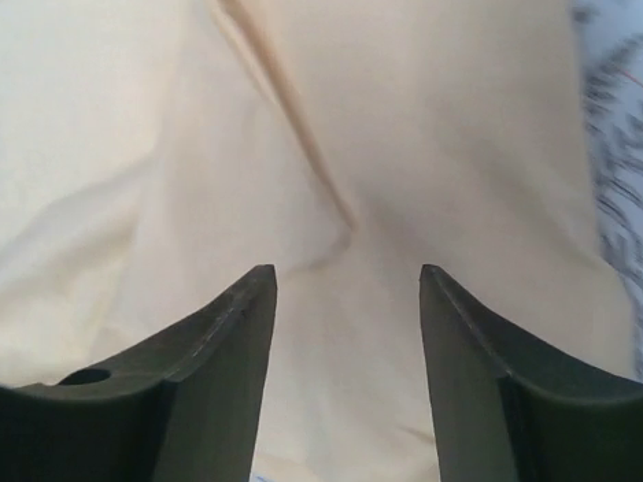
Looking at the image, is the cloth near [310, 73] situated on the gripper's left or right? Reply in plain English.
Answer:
The cloth near [310, 73] is positioned to the gripper's left.
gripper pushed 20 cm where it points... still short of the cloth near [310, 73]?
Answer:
No
